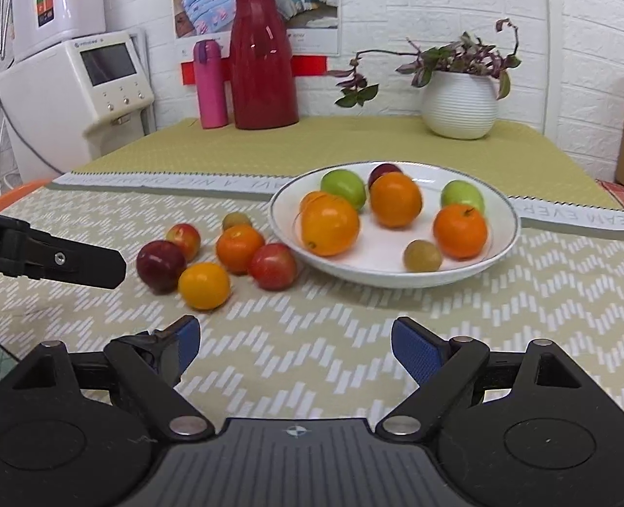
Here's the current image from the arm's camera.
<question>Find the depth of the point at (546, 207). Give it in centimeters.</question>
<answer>Roughly 33.0 cm.</answer>
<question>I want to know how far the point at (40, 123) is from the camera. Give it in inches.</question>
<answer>27.4 in or so.</answer>
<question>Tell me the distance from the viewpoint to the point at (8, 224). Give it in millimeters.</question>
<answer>That's 107 mm.</answer>
